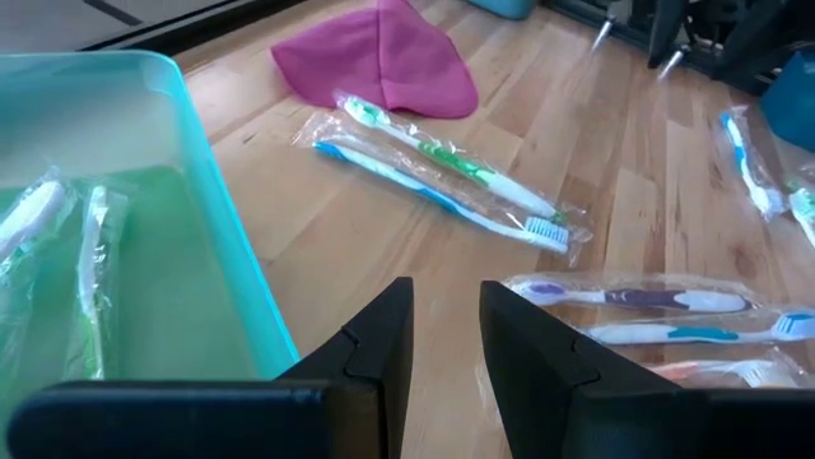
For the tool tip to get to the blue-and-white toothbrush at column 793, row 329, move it twenty-four centimetres to the right, ten centimetres down and thirteen centimetres forward.
